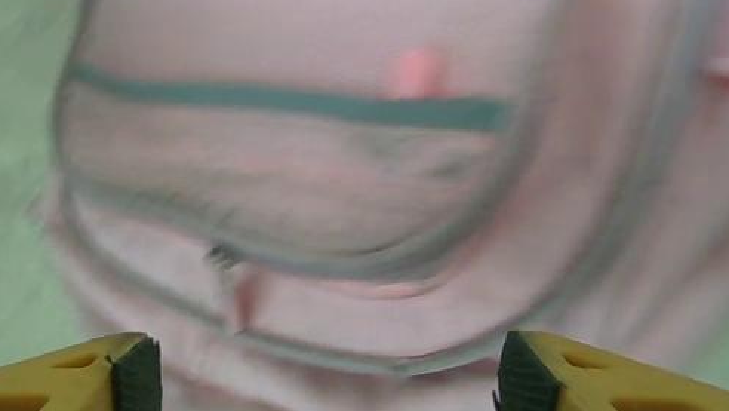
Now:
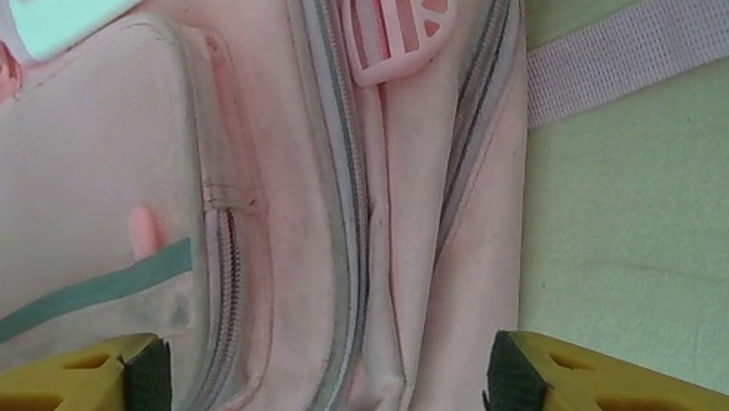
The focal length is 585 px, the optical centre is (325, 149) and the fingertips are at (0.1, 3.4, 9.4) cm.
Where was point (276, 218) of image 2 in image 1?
[551, 140]
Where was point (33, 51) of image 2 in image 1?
out of view
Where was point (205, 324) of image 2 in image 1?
[477, 194]
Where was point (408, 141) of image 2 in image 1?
out of view
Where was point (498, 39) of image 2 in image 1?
out of view
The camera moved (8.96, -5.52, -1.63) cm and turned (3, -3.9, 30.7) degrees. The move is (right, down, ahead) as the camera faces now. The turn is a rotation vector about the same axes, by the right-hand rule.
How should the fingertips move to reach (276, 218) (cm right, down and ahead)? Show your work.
Match in image 1: (551, 140)
Lens distortion: small
Corrected for the turn = (551, 140) rotated by (-3, 3.9, -30.7) degrees = (566, 42)
Shift in x = 566 - 276 = 290 px
Pixels from centre = 566 - 325 = 241 px
Depth = (focal length × move right - pixels from centre × move ahead) / shift = (585 × 8.96 - 241 × (-1.63)) / 290 = (5241.6 - (-392.83)) / 290 = 5634.43 / 290 = 19.4 cm
Right of the camera = (x - centre x) × depth / focal length = (276 - 325) × 19.4 / 585 = -1.6 cm
Down from the camera = (y - centre y) × depth / focal length = (218 - 149) × 19.4 / 585 = 2.3 cm
Offset = (right, down, depth) - fingertips = (-1.6, 2.3, 19.4) - (0.1, 3.4, 9.4) = (-1.7, -1.1, 10.0) cm
Between the fingers? no
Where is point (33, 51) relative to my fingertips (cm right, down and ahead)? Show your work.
Match in image 1: out of view, so can't triangulate
Depth ≈ 24.3 cm
Right of the camera = (x - centre x) × depth / focal length = (33 - 325) × 24.3 / 585 = -12.1 cm
Down from the camera = (y - centre y) × depth / focal length = (51 - 149) × 24.3 / 585 = -4.1 cm
Offset = (right, down, depth) - fingertips = (-12.1, -4.1, 24.3) - (0.1, 3.4, 9.4) = (-12.2, -7.5, 14.9) cm
Between the fingers? no
